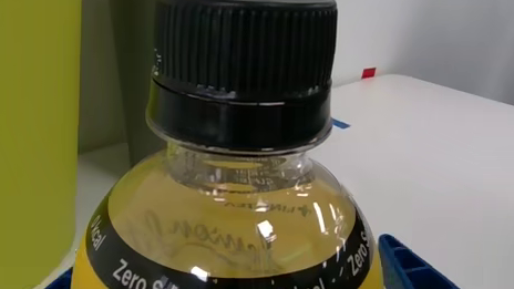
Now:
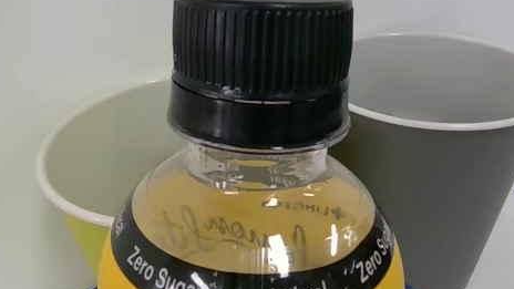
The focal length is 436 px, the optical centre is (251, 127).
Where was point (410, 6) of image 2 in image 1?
out of view
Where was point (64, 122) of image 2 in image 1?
out of view
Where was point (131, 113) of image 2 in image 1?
out of view
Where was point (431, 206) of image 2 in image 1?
hidden
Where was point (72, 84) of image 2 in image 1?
out of view
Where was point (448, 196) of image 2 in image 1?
hidden
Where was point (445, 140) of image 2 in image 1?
out of view
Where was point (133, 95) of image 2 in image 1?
out of view
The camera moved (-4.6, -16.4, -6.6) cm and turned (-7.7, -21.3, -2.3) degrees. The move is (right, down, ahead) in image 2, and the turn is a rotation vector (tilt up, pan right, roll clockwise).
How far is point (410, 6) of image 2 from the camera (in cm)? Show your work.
In image 1: out of view, so can't triangulate
Estimated depth ≈ 48.0 cm
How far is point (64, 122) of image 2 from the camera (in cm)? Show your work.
In image 1: out of view, so can't triangulate
Estimated depth ≈ 34.4 cm
